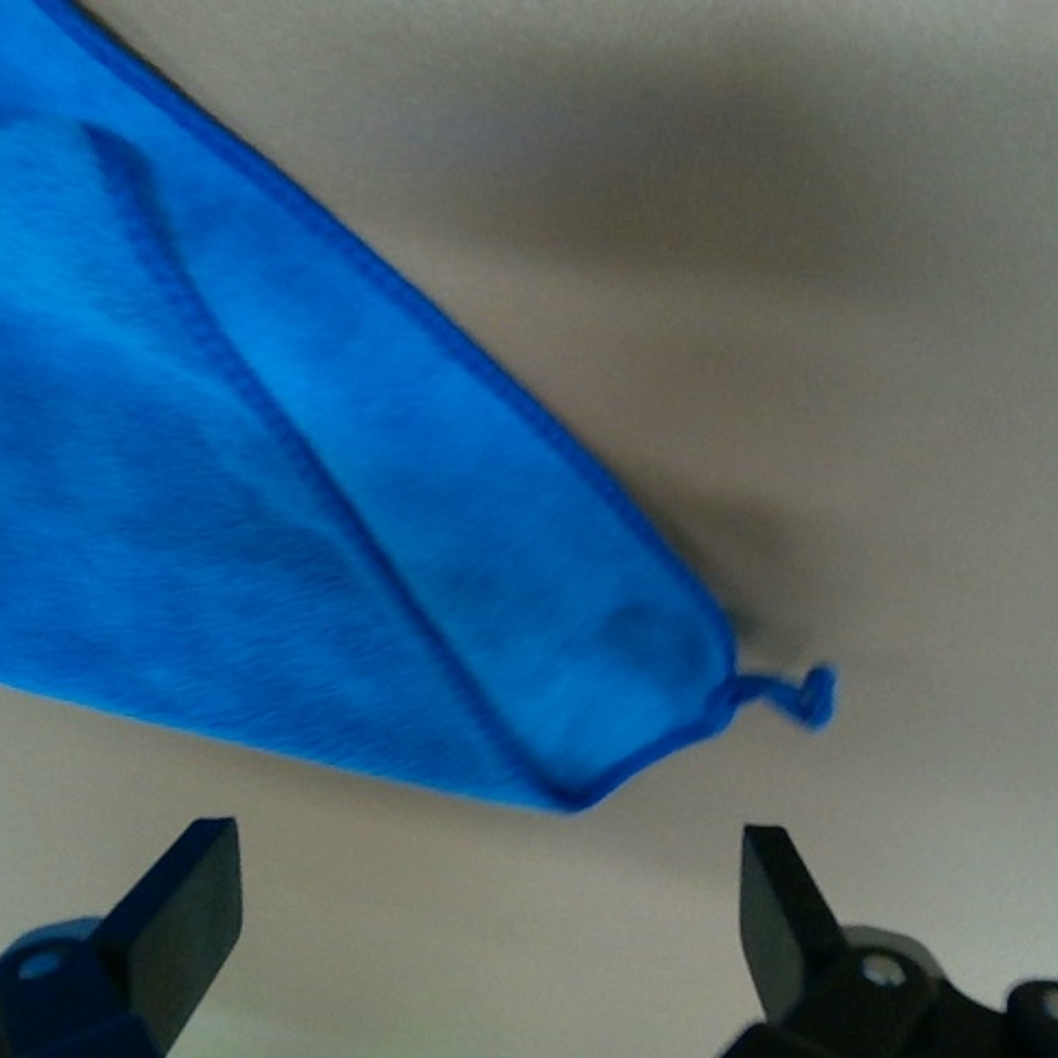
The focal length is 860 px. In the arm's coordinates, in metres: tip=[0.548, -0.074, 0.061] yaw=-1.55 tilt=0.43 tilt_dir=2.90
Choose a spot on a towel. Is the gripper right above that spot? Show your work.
Towel: pixel (221, 486)
Going straight down, the gripper lands at: (535, 649)
Error right in the picture ≈ -0.073 m
Error up in the picture ≈ 0.044 m
Picture right, in the arm's axes = (cos(yaw), sin(yaw)) = (cos(-1.55), sin(-1.55)) = (0.021, -1.000)
Picture up, in the arm's axes = (-sin(yaw), cos(yaw)) = (1.000, 0.021)
Move = error right × picture right + error up × picture up = -0.073 × (0.021, -1.000) + 0.044 × (1.000, 0.021) = (0.042, 0.074) m
New position = tip + move = (0.548, -0.074) + (0.042, 0.074) = (0.590, 0.000) m
Distance to move = √(0.042² + 0.074²) = 0.085 m
Lined up (within 0.02 m)? 0.085 ≥ 0.02, so no
